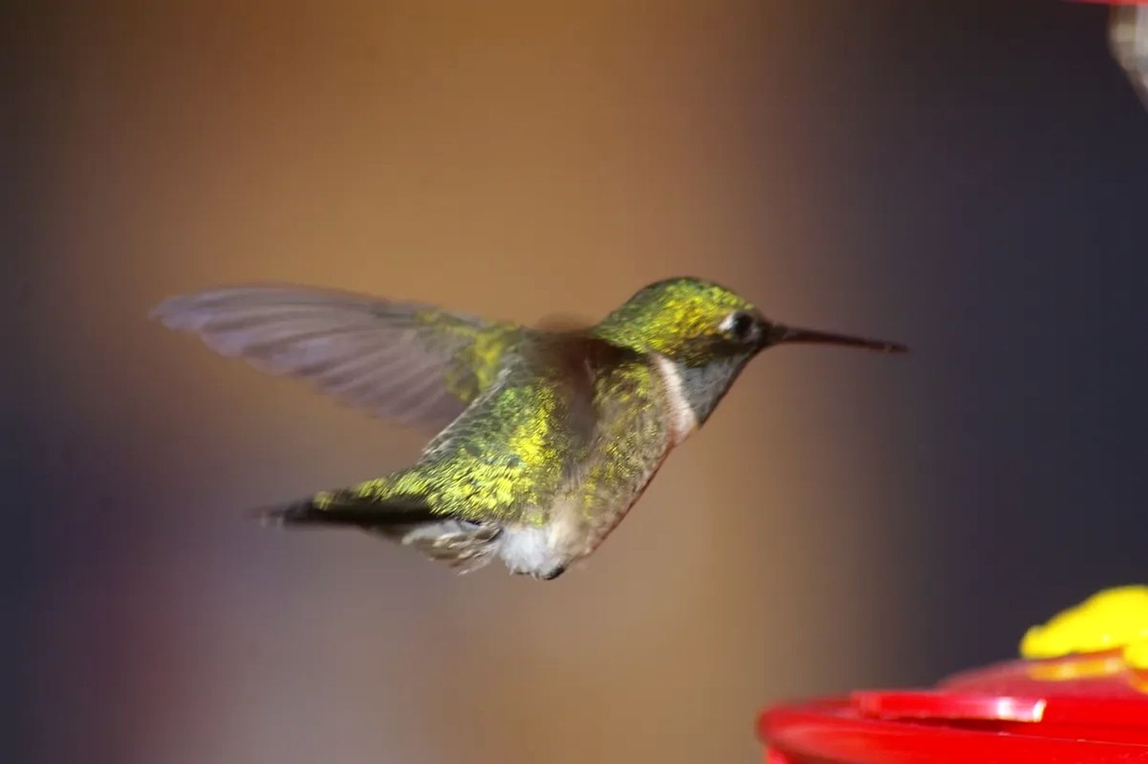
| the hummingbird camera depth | 0.200 meters. |
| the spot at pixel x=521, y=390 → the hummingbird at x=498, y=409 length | 0.003 meters. |
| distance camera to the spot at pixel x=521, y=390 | 0.201 meters. |
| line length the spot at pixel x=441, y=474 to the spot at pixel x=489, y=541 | 0.009 meters. |
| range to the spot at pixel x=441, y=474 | 0.194 meters. |
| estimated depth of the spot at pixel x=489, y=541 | 0.194 meters. |
